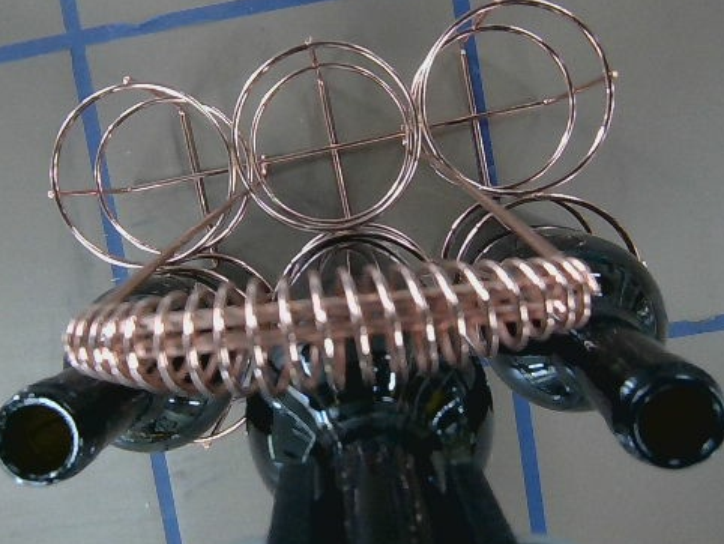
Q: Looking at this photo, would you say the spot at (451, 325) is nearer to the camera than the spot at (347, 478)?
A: yes
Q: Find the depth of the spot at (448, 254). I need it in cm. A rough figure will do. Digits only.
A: 42
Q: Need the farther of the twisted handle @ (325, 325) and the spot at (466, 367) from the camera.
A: spot at (466, 367)
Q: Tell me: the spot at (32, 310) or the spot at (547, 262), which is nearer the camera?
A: spot at (547, 262)
